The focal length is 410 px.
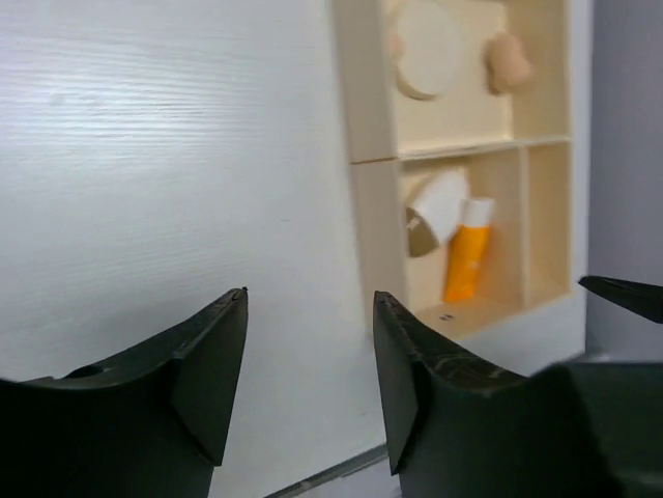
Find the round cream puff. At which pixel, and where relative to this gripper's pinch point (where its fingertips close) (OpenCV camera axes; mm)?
(427,47), offset (103, -211, 232)

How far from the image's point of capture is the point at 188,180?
0.309 meters

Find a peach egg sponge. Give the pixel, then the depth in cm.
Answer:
[508,65], 41.5 cm

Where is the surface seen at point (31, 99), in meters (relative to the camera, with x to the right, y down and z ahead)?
(-0.188, -0.099, 0.258)

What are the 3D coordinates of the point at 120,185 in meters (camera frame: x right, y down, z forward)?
(-0.145, -0.048, 0.288)

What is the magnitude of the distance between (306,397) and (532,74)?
0.408m

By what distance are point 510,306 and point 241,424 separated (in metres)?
0.285

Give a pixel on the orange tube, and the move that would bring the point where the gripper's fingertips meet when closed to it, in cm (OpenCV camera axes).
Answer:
(465,265), offset (15.4, -0.4, 27.6)

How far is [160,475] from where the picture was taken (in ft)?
0.247

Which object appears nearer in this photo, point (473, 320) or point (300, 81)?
point (300, 81)

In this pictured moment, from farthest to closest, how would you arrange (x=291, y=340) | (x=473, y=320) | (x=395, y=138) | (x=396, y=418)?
1. (x=473, y=320)
2. (x=291, y=340)
3. (x=395, y=138)
4. (x=396, y=418)

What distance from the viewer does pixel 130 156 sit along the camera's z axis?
11.36 inches

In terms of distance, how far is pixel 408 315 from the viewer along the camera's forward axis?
0.114m

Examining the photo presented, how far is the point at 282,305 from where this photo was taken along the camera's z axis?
359 mm

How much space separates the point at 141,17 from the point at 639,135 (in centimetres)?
60.2

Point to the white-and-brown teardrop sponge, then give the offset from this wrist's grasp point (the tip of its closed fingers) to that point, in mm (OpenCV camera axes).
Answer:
(435, 208), offset (113, -60, 242)

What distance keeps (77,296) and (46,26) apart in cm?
17.7

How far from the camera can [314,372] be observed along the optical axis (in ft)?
1.254

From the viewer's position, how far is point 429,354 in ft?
0.287

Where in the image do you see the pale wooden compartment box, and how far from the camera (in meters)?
[375, 249], 0.363 meters

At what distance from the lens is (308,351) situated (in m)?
0.377

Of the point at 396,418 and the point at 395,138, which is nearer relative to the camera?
the point at 396,418
